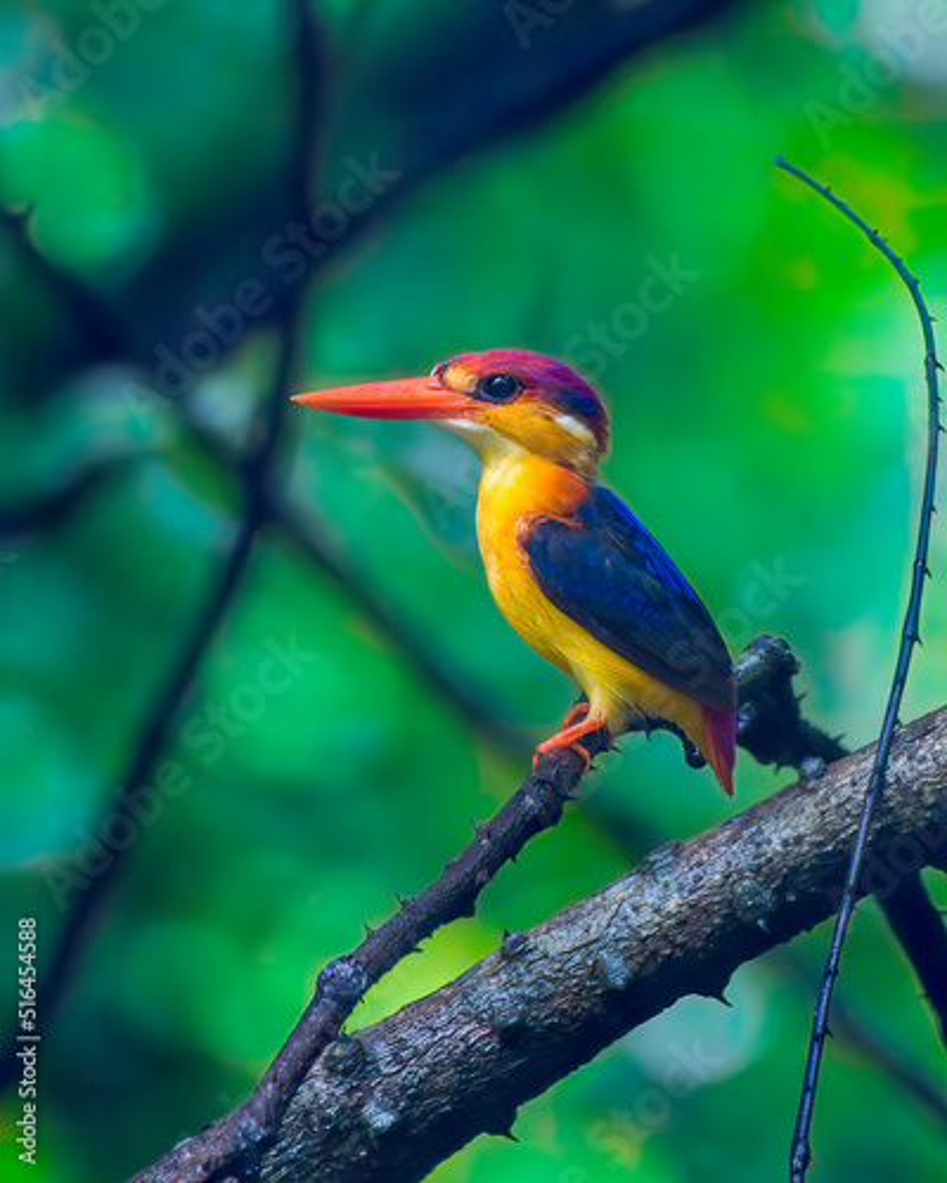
Estimate the camera's range to the kingfisher at (569,547). Use cm. Format: JSON Answer: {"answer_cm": 34.0}
